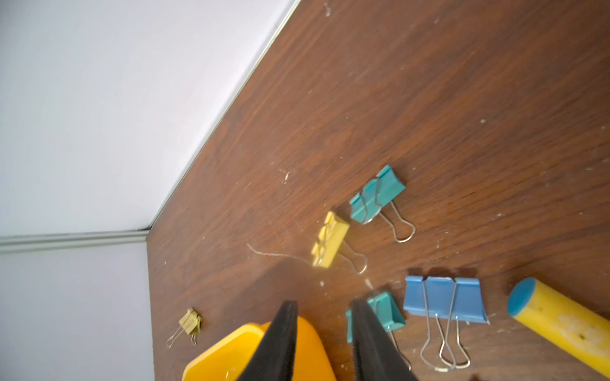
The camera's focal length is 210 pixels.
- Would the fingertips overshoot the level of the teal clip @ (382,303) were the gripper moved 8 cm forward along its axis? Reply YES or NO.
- YES
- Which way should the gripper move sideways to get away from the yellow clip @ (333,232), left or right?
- left
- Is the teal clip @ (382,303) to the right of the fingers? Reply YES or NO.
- YES
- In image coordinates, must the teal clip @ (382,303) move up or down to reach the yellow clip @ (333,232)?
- up
